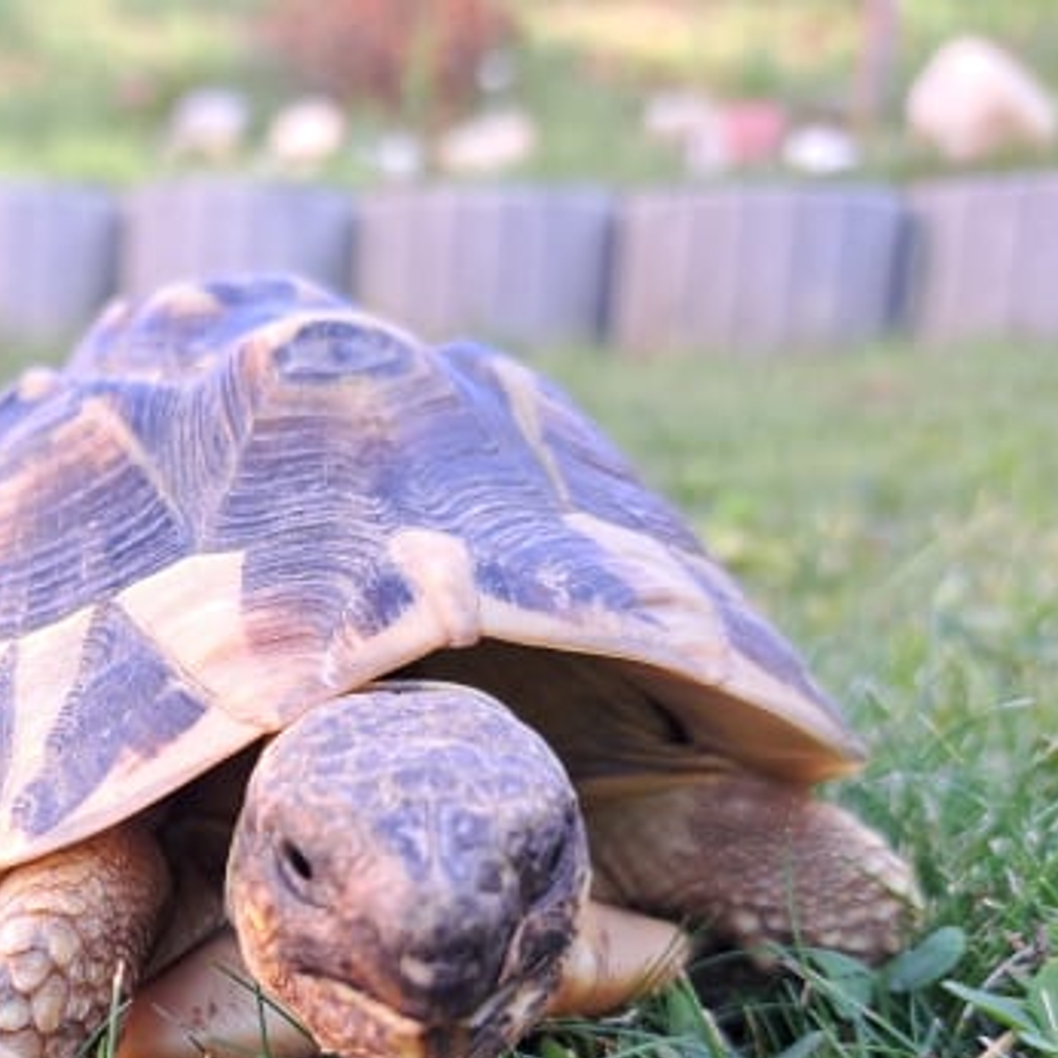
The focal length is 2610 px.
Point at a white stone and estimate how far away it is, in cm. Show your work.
Pixel: (980, 102)
Edge pixels: (909, 90), (1056, 117)
Span in pixels = sqrt((1056 - 909)^2 + (117 - 90)^2) = 149 px
Physical span: about 20.0 cm
Depth = focal length * physical span / span in pixels = 2610 * 20.0 / 149 = 350.3 cm
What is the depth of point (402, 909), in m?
0.770
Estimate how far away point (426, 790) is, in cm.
78.6
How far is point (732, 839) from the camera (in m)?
0.968
